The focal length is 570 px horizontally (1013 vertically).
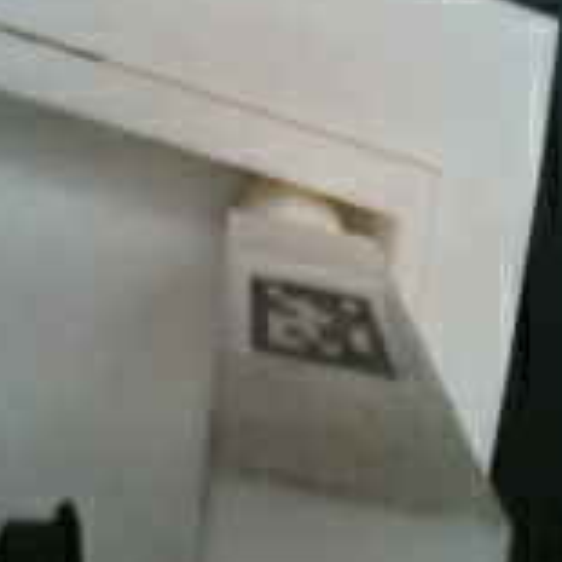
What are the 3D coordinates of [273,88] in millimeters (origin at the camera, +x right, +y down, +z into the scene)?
(-1, -22, 115)

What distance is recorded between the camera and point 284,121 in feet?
0.38

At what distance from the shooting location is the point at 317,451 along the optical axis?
0.205 ft

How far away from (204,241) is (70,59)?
0.147 feet

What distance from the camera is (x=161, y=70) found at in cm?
11.4

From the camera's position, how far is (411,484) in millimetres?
62

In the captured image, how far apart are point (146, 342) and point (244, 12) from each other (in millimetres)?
61

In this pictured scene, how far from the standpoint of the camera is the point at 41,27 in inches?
4.40

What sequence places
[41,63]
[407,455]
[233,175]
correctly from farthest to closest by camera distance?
[233,175] → [41,63] → [407,455]

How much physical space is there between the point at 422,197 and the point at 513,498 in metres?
0.07

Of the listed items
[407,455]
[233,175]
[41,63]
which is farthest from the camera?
[233,175]

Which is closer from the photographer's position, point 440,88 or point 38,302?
point 440,88

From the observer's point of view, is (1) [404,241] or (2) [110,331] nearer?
(1) [404,241]

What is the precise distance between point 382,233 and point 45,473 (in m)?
0.10

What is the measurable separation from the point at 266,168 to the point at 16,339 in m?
0.08

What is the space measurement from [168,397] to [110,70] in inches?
2.25

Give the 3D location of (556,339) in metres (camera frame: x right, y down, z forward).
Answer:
(0.074, 0.009, 0.155)

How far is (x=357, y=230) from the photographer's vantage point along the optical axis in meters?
0.12

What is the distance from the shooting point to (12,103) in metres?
0.14

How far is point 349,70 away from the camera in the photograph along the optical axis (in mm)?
115

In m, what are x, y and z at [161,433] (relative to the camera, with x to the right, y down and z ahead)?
(-0.032, 0.023, 0.154)

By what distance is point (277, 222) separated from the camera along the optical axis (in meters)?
0.12

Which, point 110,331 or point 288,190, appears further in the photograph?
point 110,331
